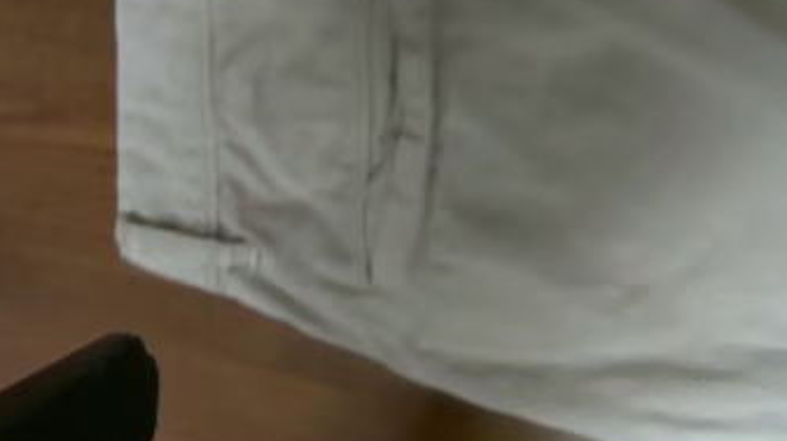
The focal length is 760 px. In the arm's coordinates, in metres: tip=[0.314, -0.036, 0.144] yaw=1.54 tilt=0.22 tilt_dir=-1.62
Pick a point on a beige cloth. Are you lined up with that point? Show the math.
Beige cloth: at (683, 22)
Going straight down, the gripper lands at: (611, 9)
Gap right in the picture ≈ 0.021 m
Gap up in the picture ≈ -0.002 m
Picture right, in the arm's axes = (cos(yaw), sin(yaw)) = (cos(1.54), sin(1.54)) = (0.031, 1.000)
Picture up, in the arm's axes = (-sin(yaw), cos(yaw)) = (-1.000, 0.031)
Move = gap right · picture right + gap up · picture up = 0.021 · (0.031, 1.000) + (-0.002) · (-1.000, 0.031) = (0.003, 0.021) m
New position = tip + move = (0.314, -0.036) + (0.003, 0.021) = (0.317, -0.015) m
Length of the move = √(0.003² + 0.021²) = 0.021 m
Lined up (within 0.02 m)? 0.021 ≥ 0.02, so no
